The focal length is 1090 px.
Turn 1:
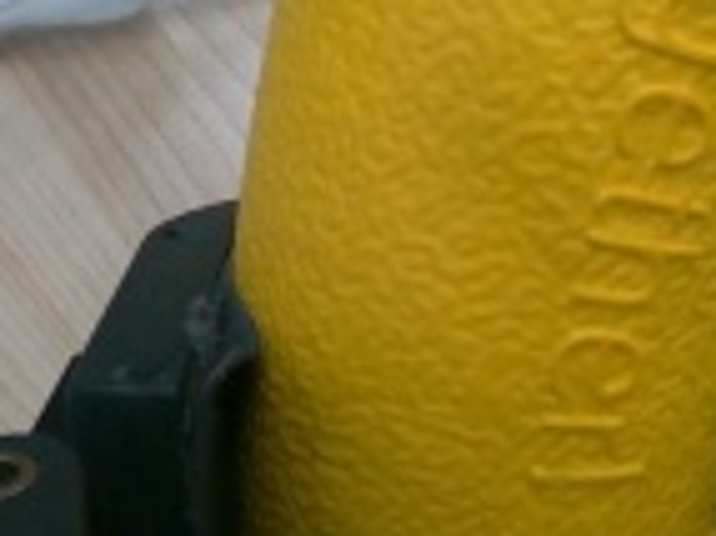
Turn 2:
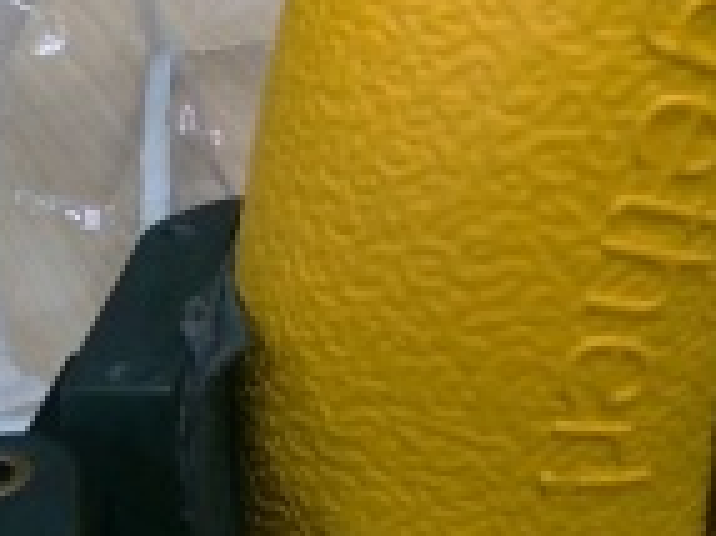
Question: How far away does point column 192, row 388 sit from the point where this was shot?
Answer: Approx. 74 millimetres

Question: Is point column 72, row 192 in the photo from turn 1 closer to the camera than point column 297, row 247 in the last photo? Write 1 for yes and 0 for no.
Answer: 0

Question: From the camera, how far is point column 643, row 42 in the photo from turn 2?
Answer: Approx. 63 millimetres

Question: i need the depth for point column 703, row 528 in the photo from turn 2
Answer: Approx. 81 millimetres

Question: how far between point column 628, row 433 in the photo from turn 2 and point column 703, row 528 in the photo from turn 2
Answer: Approx. 13 millimetres

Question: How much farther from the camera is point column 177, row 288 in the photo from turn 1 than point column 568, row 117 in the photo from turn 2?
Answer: 21 millimetres

